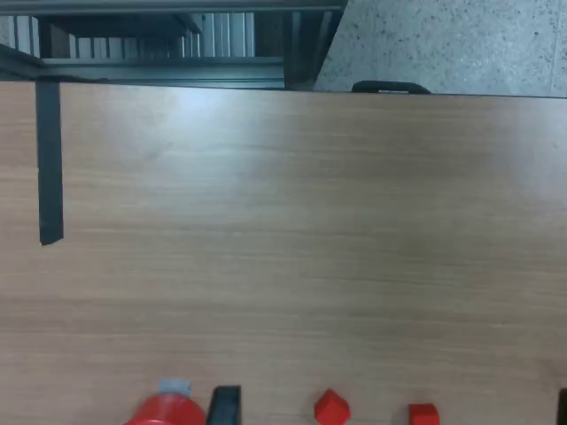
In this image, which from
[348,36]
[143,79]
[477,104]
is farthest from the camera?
[348,36]

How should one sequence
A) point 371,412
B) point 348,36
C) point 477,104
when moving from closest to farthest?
point 477,104 < point 371,412 < point 348,36

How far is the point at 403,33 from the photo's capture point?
125.5cm

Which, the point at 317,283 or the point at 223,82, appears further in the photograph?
the point at 223,82

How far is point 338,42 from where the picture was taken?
1.258 meters

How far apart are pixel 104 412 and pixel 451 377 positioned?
35.3cm

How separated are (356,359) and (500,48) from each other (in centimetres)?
98.4

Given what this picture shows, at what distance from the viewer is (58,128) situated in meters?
0.525

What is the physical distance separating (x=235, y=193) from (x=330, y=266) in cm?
11.8

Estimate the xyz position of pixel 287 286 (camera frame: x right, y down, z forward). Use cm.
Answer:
(0.5, 7.2, 54.0)

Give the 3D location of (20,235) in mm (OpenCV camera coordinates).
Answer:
(-257, 20, 537)

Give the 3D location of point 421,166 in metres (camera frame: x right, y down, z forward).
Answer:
(0.134, -0.047, 0.525)

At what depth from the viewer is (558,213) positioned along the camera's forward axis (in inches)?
20.85

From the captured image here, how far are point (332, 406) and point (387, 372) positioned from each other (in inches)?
2.65

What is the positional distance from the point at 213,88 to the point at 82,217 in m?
0.179

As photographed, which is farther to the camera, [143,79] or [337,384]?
[143,79]

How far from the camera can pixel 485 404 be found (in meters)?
0.551

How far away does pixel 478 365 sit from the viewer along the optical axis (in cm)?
54.7

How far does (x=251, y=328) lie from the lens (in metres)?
0.545

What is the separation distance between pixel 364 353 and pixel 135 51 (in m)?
0.755

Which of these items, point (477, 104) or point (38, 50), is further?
point (38, 50)

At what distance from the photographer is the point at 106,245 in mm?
537

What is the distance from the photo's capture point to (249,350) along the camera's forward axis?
1.797 ft
